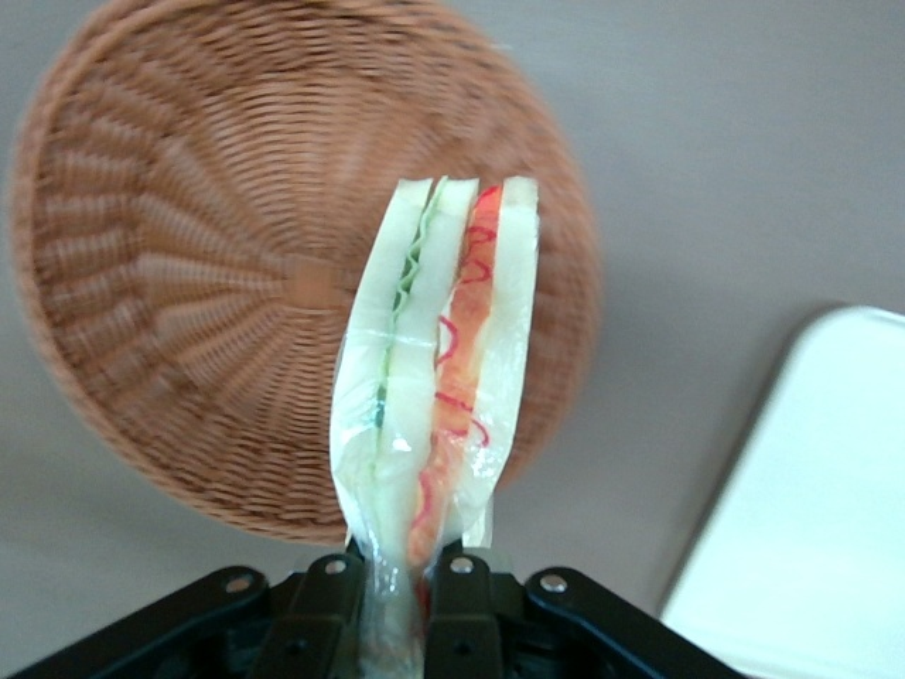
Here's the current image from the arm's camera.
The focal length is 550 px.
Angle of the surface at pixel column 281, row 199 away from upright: 87 degrees
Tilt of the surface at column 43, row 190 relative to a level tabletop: 61 degrees
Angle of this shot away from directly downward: 19 degrees
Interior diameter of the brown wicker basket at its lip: 27.8 cm
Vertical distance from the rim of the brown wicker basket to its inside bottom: 4.4 cm
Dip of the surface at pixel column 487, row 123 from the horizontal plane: 64 degrees
